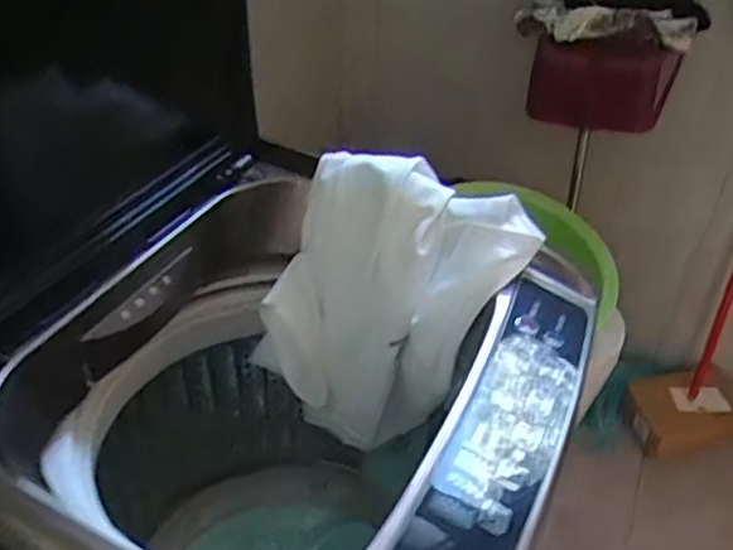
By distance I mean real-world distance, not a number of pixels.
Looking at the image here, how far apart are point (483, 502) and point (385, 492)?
612 mm

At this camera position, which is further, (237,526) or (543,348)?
(237,526)

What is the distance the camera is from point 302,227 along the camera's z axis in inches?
34.38

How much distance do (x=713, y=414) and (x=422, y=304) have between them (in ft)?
4.384

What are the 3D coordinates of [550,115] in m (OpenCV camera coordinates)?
(0.465, -0.403, 1.851)

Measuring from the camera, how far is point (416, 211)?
81.3 cm

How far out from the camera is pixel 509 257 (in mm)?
778

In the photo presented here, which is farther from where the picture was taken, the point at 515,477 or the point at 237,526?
the point at 237,526

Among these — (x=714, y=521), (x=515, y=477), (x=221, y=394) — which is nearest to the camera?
(x=515, y=477)

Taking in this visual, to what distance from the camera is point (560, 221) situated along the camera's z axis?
1396 millimetres

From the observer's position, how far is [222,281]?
0.898 meters

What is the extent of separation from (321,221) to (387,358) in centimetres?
17.7

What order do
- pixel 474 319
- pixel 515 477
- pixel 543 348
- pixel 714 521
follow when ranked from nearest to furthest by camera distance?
pixel 515 477 < pixel 543 348 < pixel 474 319 < pixel 714 521

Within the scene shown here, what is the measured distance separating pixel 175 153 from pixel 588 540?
1322mm

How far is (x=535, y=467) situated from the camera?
2.014 feet

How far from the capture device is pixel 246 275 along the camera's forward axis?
89.8cm

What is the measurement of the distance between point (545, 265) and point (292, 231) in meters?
0.299

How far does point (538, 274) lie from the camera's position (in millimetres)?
799

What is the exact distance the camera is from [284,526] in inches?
43.68

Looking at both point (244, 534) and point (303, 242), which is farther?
point (244, 534)

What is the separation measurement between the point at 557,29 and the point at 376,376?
3.257ft

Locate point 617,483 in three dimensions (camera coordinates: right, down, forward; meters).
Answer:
(0.596, 0.495, 1.740)

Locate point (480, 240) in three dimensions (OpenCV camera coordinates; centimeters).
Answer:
(12.2, -3.7, 78.8)
